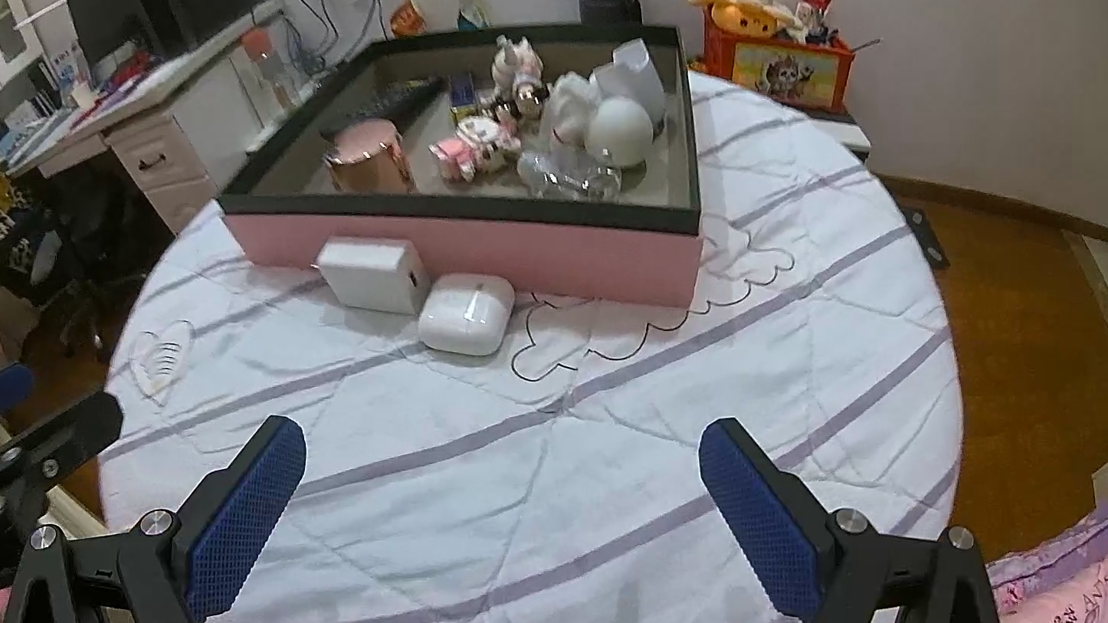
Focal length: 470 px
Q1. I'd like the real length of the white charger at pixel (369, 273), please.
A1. about 6.2 centimeters

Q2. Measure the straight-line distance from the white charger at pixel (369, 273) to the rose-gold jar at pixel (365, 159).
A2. about 7.4 centimeters

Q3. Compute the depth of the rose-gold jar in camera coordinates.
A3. about 25.7 centimeters

